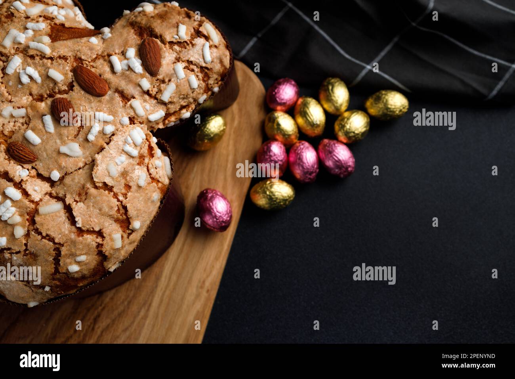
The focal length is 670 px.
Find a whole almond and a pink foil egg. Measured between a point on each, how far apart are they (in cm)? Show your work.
Whole almond: at (69, 33), depth ≈ 36.6 cm
Pink foil egg: at (214, 210), depth ≈ 40.1 cm
Difference in the image plane ≈ 12.3 cm
Depth difference = 40.1 - 36.6 = 3.5 cm
Total distance = sqrt(difference in the image plane^2 + depth difference^2) = sqrt(12.3^2 + 3.5^2) = 12.8 cm
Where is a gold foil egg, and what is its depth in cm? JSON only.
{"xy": [272, 194], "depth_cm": 42.4}
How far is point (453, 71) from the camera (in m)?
0.46
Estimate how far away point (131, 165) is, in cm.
34.8
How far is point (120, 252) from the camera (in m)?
0.35
